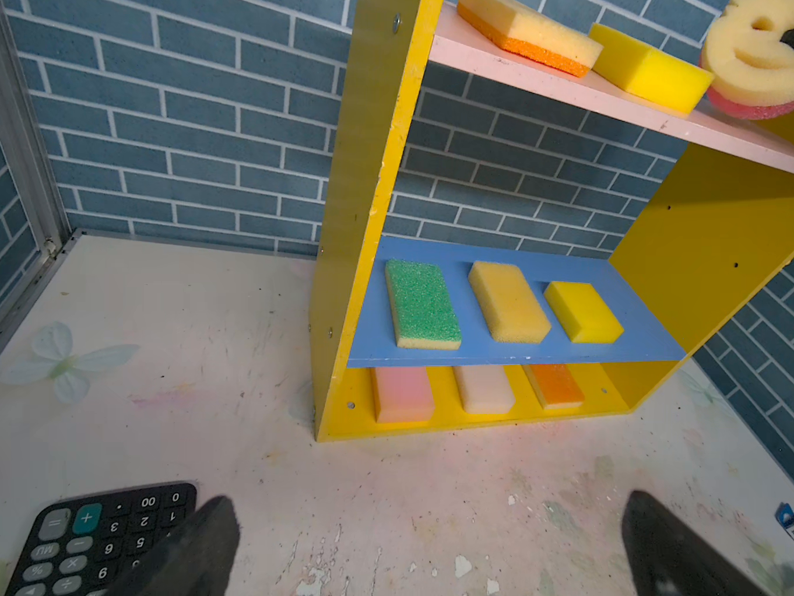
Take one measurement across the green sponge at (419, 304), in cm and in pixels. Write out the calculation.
Physical span ≈ 7.0 cm
Endpoints: (391, 309), (450, 300)
Apparent span = √((450 − 391)² + (309 − 300)²) = 60 px
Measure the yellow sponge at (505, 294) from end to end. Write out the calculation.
Physical span ≈ 10.9 cm
Endpoints: (493, 263), (526, 343)
Apparent span = √((526 − 493)² + (343 − 263)²) = 87 px
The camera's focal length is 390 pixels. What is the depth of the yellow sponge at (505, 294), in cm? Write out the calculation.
Distance from the camera = focal length × physical span ÷ apparent span = 390 × 10.9 ÷ 87 = 48.9 cm
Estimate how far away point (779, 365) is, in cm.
73.5
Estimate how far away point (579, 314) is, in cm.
50.0
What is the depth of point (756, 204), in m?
0.490
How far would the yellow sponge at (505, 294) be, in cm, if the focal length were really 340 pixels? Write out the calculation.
Distance from the camera = focal length × physical span ÷ apparent span = 340 × 10.9 ÷ 87 = 42.6 cm
